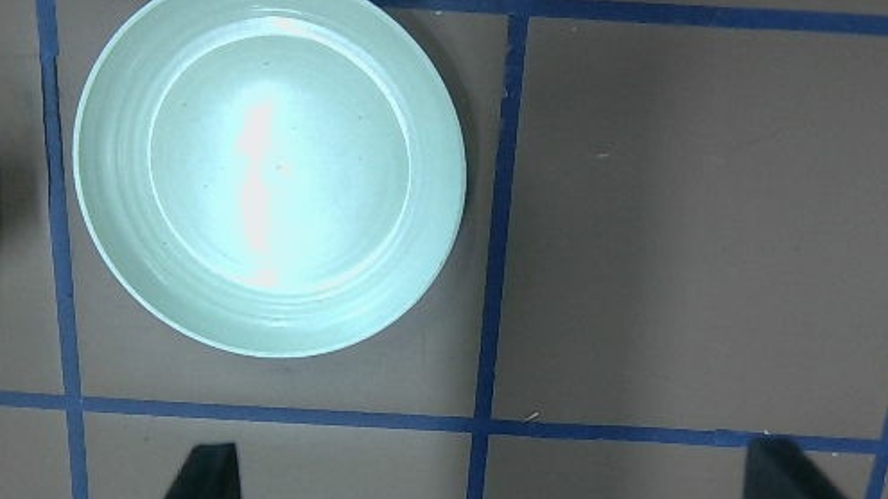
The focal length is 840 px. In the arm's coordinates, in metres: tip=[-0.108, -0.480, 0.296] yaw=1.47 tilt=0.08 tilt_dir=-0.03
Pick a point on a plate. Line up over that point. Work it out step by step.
Plate: pixel (269, 148)
Going straight down, the gripper lands at: (461, 176)
Gap right in the picture ≈ -0.097 m
Gap up in the picture ≈ 0.014 m
Picture right, in the arm's axes = (cos(yaw), sin(yaw)) = (cos(1.47), sin(1.47)) = (0.101, 0.995)
Picture up, in the arm's axes = (-sin(yaw), cos(yaw)) = (-0.995, 0.101)
Move = gap right × picture right + gap up × picture up = -0.097 × (0.101, 0.995) + 0.014 × (-0.995, 0.101) = (-0.024, -0.095) m
New position = tip + move = (-0.108, -0.480) + (-0.024, -0.095) = (-0.132, -0.575) m
Distance to move = √((-0.024)² + (-0.095)²) = 0.098 m
Lined up already (within 0.02 m)? 0.098 ≥ 0.02, so no
